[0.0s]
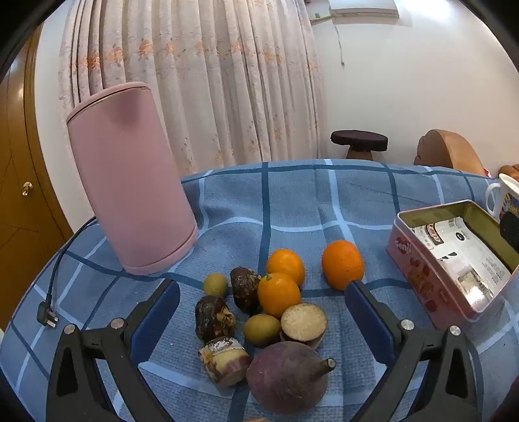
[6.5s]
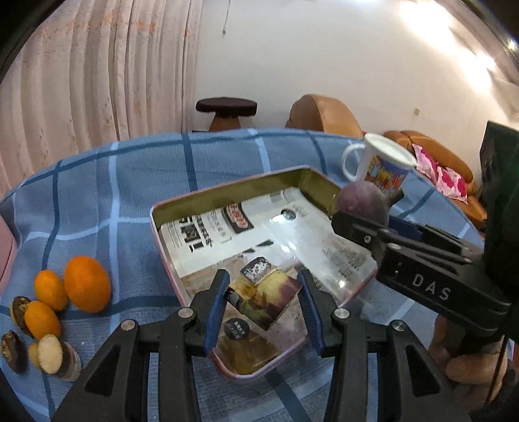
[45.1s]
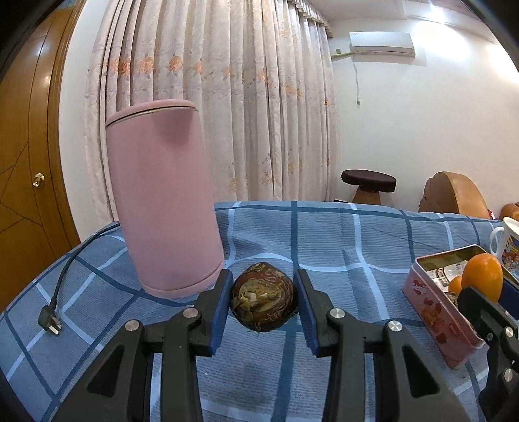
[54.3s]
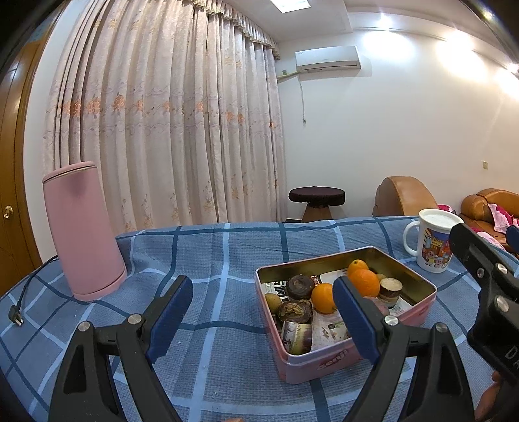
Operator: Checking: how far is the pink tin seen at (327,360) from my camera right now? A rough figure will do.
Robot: Roughly 130 millimeters
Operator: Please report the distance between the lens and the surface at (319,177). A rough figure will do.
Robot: Roughly 2473 millimeters
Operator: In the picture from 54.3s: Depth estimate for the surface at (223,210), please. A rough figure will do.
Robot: Roughly 1593 millimeters
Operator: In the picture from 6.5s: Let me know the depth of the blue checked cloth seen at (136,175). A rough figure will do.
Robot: Roughly 209 millimeters
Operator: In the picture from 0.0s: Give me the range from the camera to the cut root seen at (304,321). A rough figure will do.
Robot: Roughly 127 millimeters
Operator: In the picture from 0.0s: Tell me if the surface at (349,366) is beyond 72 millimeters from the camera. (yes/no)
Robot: Yes
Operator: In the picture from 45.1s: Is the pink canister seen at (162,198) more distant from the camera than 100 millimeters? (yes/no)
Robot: Yes
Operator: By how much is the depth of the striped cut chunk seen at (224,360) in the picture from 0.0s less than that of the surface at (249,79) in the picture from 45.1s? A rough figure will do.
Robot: 968 millimeters
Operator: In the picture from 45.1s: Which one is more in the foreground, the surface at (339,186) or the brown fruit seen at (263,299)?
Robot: The brown fruit seen at (263,299)
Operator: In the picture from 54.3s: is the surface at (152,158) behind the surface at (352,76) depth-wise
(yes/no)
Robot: No
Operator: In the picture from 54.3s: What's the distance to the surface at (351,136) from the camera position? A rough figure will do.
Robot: Roughly 2100 millimeters
